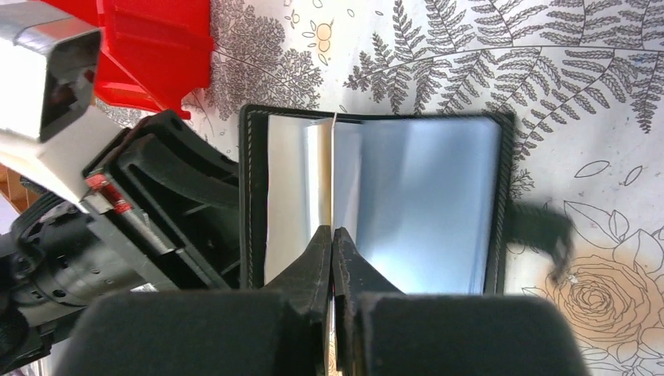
1. is the camera less than 9.7 centimeters away from point (502,132)
Options: Yes | No
No
2. is the camera less than 31 centimeters away from point (217,168)
Options: No | Yes
Yes
3. is the camera less than 10 centimeters away from point (211,53)
Options: Yes | No
No
4. is the camera less than 30 centimeters away from point (366,78)
Options: No | Yes
Yes
5. is the camera less than 60 centimeters away from point (201,82)
Options: No | Yes
Yes
6. is the camera less than 30 centimeters away from point (148,212)
Options: Yes | No
Yes
